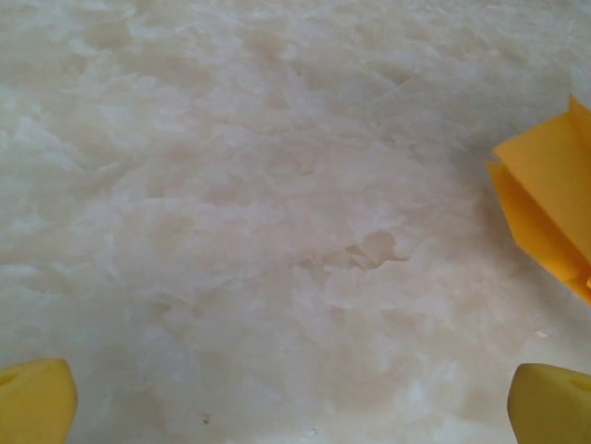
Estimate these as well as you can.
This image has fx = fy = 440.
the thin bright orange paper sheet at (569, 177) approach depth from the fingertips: 19.4 centimeters
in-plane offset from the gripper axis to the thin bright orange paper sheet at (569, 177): right: 17.8 centimeters and down: 2.2 centimeters
